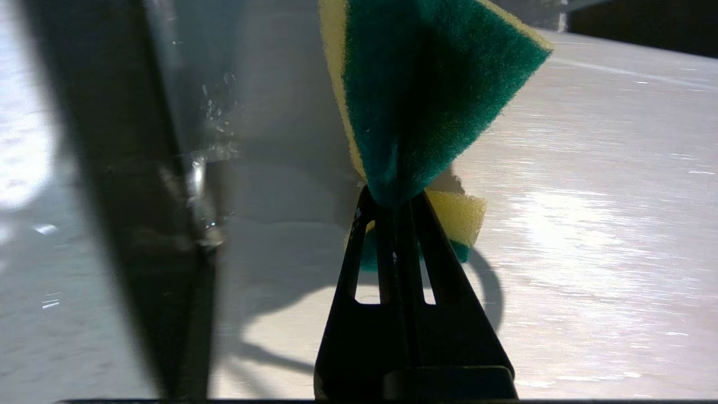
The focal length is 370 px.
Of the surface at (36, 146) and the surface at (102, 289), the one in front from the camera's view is the surface at (36, 146).
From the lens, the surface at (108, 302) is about 18 centimeters away.
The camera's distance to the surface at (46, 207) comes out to 16 centimeters.
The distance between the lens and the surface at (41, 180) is 16 centimeters.
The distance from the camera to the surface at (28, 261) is 16 centimeters.
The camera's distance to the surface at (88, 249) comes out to 17 centimeters.
